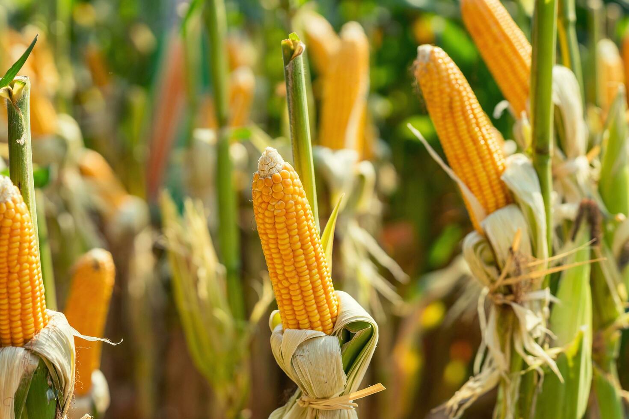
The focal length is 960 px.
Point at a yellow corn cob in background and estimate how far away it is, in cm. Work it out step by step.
Pixel: (463, 129)
Edge pixels: (425, 45), (497, 208)
Size in the image = sqrt((497 - 425)**2 + (208 - 45)**2) = 178 px
Actual size ~ 17.7 cm
Depth = focal length * actual size / size in the image = 960 * 17.7 / 178 = 95.5 cm
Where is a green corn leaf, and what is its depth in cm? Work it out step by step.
Pixel: (330, 233)
Edge pixels: (330, 270), (341, 195)
Size in the image = sqrt((341 - 330)**2 + (270 - 195)**2) = 76 px
Actual size ~ 7.0 cm
Depth = focal length * actual size / size in the image = 960 * 7.0 / 76 = 88.4 cm
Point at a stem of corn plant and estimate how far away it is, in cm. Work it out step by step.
Pixel: (24, 159)
Edge pixels: (13, 81), (50, 308)
Size in the image = sqrt((50 - 13)**2 + (308 - 81)**2) = 230 px
Actual size ~ 19.3 cm
Depth = focal length * actual size / size in the image = 960 * 19.3 / 230 = 80.6 cm
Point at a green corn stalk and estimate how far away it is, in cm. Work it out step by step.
Pixel: (298, 117)
Edge pixels: (291, 34), (319, 230)
Size in the image = sqrt((319 - 291)**2 + (230 - 34)**2) = 198 px
Actual size ~ 17.4 cm
Depth = focal length * actual size / size in the image = 960 * 17.4 / 198 = 84.4 cm
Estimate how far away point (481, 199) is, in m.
0.986
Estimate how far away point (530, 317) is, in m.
0.966
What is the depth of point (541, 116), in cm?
95.2
